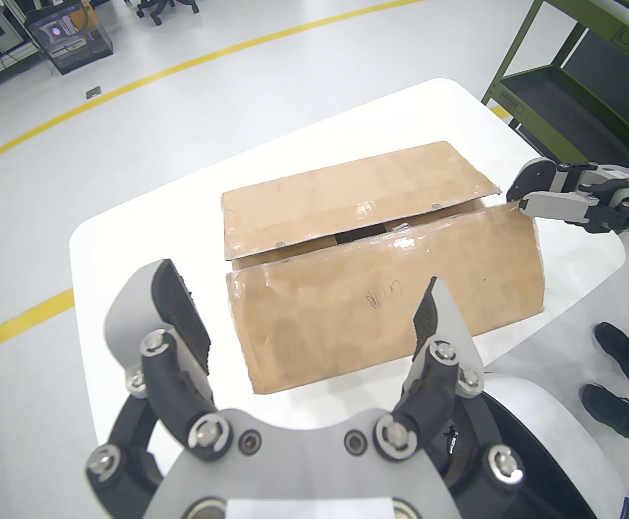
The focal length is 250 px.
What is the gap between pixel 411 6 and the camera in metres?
2.090

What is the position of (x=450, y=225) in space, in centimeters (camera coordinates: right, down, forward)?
(12.9, -3.2, 23.8)

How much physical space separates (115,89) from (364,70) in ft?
5.804

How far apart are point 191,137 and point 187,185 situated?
118.9 centimetres

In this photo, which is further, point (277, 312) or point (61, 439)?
point (61, 439)

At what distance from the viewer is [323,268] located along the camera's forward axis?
0.228m

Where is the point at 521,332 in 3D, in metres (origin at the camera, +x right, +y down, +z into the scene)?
(0.333, 0.117, 0.391)

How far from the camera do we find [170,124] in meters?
1.499

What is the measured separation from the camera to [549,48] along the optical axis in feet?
6.030

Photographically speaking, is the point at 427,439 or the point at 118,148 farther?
the point at 118,148

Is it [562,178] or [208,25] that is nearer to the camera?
[562,178]

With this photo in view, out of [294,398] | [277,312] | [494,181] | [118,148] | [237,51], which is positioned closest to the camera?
[277,312]

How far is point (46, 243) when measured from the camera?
1.166m

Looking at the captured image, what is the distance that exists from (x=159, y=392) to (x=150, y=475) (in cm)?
2.5

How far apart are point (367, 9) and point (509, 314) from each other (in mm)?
2857

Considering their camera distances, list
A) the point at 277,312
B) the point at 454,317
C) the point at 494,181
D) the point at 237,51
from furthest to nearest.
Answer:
the point at 237,51 > the point at 494,181 > the point at 277,312 > the point at 454,317

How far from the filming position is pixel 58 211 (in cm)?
124.8

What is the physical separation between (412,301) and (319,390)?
219 mm

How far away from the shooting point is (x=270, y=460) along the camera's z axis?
0.052m

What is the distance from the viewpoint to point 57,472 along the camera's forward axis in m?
0.764

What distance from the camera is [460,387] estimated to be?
0.253 feet

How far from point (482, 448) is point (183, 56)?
257.8 cm

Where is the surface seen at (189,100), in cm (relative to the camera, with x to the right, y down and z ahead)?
(-82.5, -105.0, 159.3)
